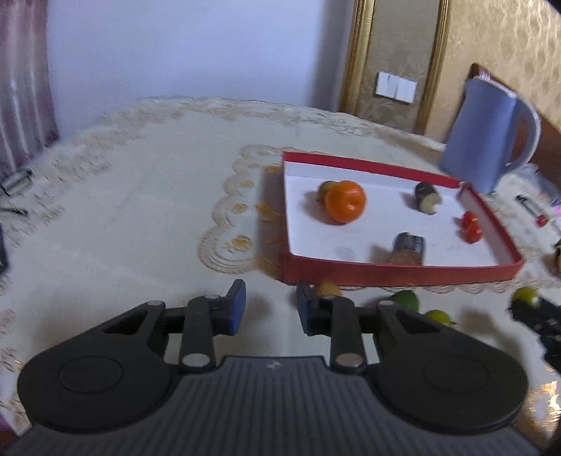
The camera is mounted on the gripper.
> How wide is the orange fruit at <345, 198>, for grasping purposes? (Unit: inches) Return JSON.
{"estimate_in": 1.8}
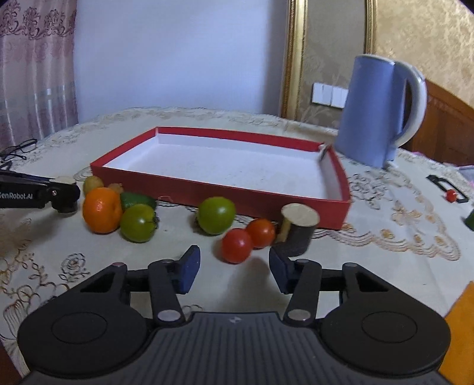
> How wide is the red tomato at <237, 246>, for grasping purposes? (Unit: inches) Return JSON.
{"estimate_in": 1.0}
